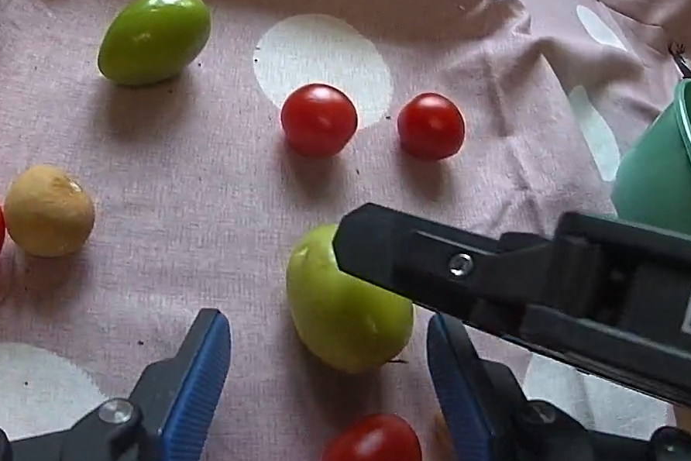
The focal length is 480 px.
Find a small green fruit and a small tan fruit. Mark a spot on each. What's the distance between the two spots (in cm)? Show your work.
Small green fruit: at (349, 322), depth: about 12.1 cm
Small tan fruit: at (48, 210), depth: about 11.1 cm
Offset across the image: about 8.6 cm
Depth offset = 12.1 - 11.1 = 1.0 cm
Distance = sqrt(offset across the image^2 + depth offset^2) = sqrt(8.6^2 + 1.0^2) = 8.7 cm
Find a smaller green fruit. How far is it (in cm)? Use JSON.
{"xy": [160, 32], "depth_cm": 15.2}
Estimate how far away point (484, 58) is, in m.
0.234
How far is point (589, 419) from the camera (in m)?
0.150
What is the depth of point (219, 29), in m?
0.197
